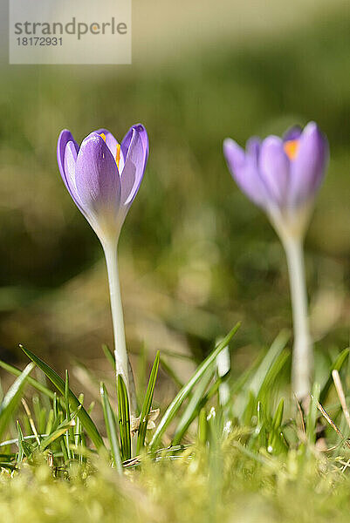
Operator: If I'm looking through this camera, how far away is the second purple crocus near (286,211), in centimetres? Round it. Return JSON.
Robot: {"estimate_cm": 38}
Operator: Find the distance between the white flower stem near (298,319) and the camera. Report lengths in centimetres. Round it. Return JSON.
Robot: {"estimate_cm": 37}
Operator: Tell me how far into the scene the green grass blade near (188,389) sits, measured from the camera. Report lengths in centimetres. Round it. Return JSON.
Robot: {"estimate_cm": 28}
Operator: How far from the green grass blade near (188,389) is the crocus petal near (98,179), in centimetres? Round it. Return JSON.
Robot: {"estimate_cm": 7}
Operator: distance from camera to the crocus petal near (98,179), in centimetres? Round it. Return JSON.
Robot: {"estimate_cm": 27}
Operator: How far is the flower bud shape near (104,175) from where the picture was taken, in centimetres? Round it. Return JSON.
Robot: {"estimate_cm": 27}
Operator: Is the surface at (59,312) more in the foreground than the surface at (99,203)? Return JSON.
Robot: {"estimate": false}
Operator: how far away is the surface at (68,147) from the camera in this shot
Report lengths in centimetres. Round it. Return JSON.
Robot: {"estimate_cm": 27}
